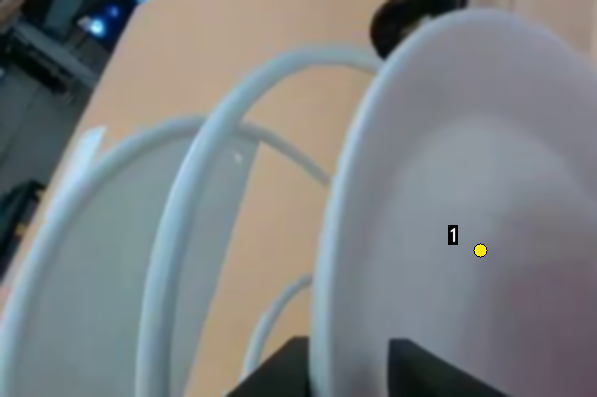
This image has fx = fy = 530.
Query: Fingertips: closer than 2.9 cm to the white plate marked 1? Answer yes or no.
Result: no
